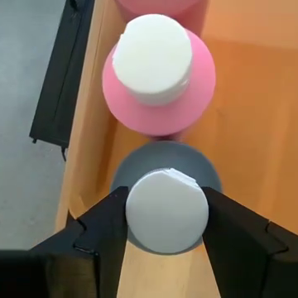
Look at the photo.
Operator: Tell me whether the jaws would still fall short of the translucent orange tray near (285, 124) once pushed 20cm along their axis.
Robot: nope
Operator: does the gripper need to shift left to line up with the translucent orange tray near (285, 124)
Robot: nope
